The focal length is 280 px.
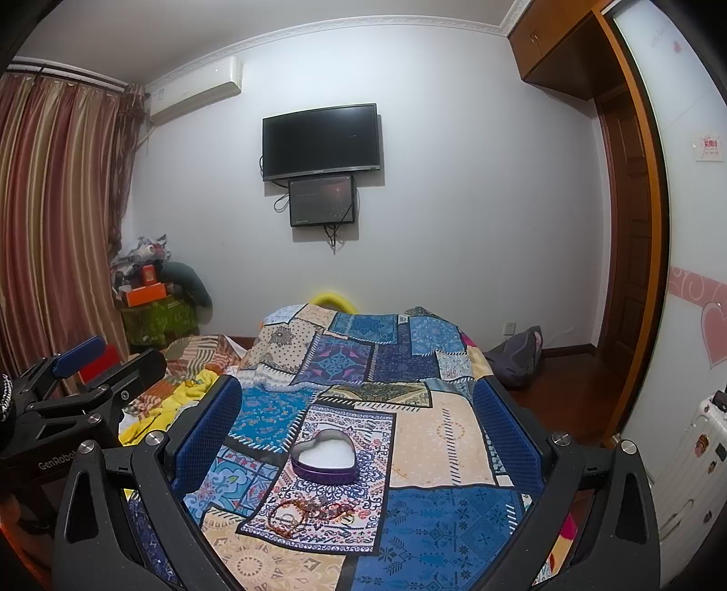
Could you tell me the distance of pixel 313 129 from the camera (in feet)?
4.77

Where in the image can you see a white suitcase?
[690, 459]

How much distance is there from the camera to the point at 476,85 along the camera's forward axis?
1.31 meters

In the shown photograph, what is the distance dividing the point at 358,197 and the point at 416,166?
40.2 centimetres

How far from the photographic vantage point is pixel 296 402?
578 millimetres

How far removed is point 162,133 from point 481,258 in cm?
262.4

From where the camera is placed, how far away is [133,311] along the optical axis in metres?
1.43

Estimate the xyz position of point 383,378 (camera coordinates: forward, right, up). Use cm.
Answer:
(75.1, 8.1, -21.5)

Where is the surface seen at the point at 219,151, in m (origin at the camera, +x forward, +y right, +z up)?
(1.612, -0.945, 1.050)

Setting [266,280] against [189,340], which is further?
[266,280]

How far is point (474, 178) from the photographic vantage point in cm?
149.2

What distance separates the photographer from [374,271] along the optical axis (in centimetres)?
170.9

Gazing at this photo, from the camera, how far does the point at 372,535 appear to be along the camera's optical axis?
236mm

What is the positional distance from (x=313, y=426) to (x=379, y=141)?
5.169 ft

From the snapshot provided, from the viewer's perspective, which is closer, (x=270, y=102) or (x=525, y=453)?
(x=525, y=453)

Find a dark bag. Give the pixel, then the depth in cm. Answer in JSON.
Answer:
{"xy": [517, 359], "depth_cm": 141.4}

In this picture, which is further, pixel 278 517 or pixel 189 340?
pixel 189 340

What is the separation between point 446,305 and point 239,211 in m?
1.49

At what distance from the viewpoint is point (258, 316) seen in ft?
6.12
